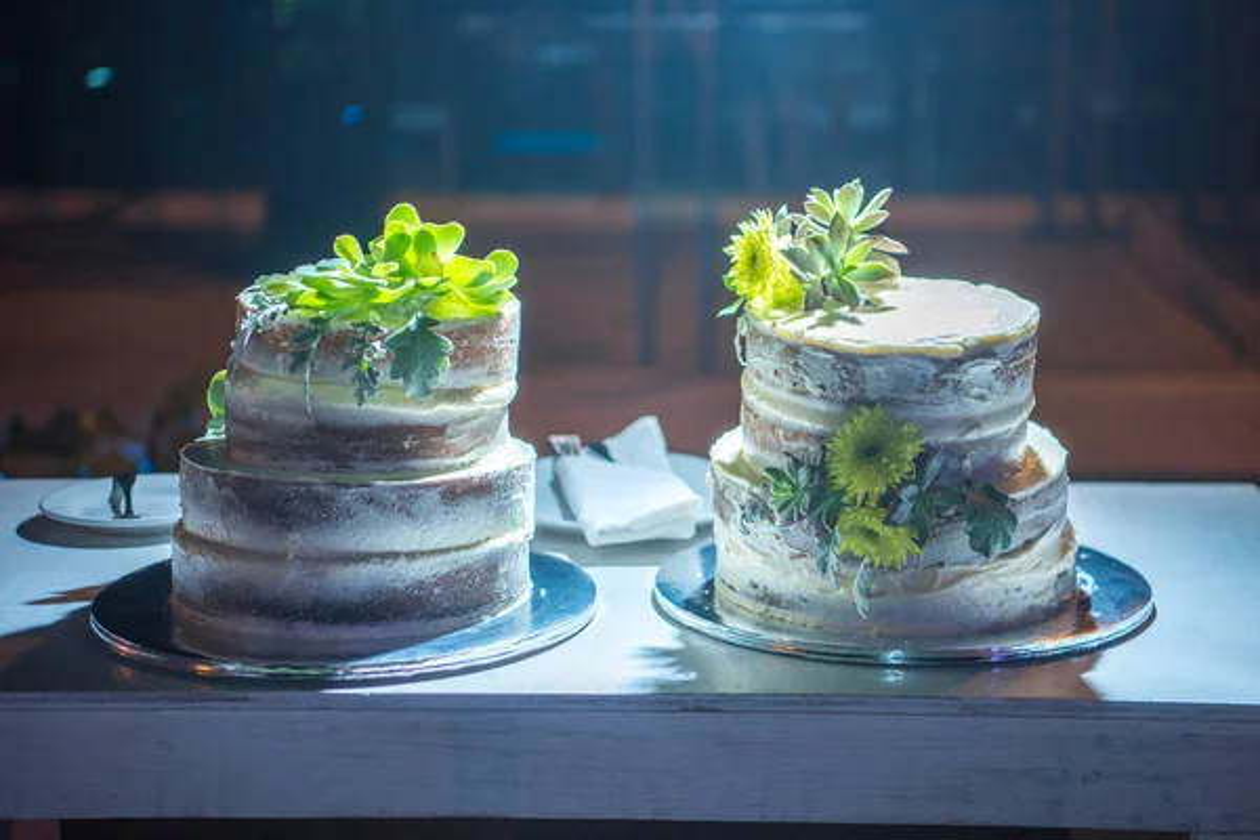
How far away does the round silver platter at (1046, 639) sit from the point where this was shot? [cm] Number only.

165.9

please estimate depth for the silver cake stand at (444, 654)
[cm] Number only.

162.2

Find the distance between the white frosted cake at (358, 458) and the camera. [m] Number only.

1.647

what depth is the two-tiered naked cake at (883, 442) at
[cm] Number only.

161.8

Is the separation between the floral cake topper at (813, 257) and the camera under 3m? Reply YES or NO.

YES.

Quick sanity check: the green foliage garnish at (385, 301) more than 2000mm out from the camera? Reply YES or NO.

NO.

